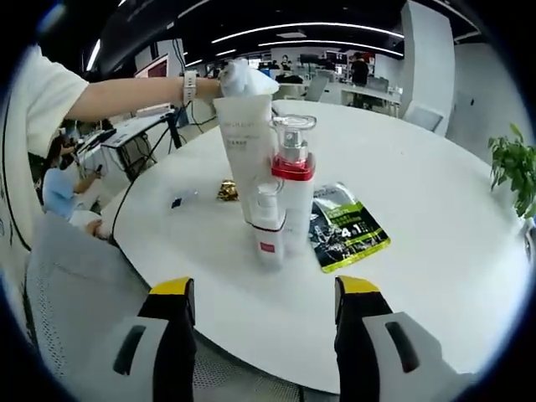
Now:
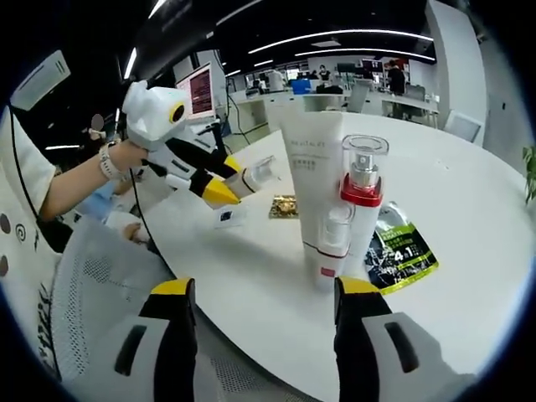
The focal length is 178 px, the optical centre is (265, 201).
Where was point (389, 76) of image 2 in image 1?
[352, 68]
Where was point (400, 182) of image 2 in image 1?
[350, 164]
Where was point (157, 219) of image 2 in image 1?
[116, 211]
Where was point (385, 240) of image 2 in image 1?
[331, 218]
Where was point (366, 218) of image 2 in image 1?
[301, 193]
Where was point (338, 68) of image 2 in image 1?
[301, 58]
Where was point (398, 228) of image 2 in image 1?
[345, 206]
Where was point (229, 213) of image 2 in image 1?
[179, 200]
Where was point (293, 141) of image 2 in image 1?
[227, 123]
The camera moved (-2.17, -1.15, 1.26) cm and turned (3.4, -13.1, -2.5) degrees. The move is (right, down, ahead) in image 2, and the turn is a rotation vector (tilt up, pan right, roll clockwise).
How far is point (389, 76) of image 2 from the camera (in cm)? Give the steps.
In image 1: (352, 68)
Lens distortion: too large to triangulate
Depth: about 242.1 cm
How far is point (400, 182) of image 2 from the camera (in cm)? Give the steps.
In image 1: (350, 164)
Lens distortion: too large to triangulate
Depth: about 31.6 cm
